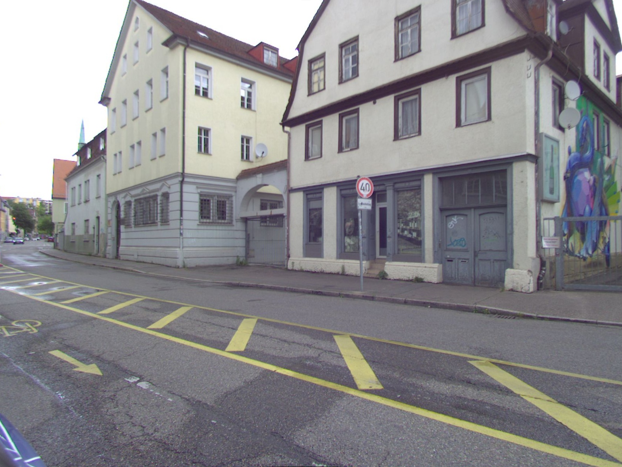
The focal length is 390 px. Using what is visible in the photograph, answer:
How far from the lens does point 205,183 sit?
19814mm

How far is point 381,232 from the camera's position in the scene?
14.9 m

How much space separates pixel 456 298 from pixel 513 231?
2.84 meters

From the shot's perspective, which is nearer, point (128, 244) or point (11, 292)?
point (11, 292)

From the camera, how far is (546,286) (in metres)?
10.9

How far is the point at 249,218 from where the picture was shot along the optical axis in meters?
20.5

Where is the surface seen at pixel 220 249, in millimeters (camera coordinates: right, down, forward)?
(-4788, 823, 20403)

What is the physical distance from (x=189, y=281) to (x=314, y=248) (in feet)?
17.1

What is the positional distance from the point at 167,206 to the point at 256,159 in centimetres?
542

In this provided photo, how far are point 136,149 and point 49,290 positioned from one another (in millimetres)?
13620

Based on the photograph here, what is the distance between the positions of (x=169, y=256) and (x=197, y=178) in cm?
405

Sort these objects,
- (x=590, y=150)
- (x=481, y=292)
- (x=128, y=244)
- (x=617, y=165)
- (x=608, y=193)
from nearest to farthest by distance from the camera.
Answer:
(x=481, y=292), (x=590, y=150), (x=608, y=193), (x=617, y=165), (x=128, y=244)

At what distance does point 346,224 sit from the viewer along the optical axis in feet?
50.9

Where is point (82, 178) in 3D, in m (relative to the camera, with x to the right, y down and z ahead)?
(-19.69, -4.65, 33.27)

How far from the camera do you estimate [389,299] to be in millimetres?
9901

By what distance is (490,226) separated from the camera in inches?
452

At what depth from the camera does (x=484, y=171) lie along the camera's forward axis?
11.5 meters

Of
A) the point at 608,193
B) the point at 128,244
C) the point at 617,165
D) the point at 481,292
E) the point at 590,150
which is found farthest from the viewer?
the point at 128,244

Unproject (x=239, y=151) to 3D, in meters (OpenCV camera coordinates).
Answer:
(-3.91, -4.32, 21.07)

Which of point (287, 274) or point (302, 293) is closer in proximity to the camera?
point (302, 293)

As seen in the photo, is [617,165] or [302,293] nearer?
[302,293]

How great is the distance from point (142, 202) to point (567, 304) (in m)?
21.1

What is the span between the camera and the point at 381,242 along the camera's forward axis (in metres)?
14.9
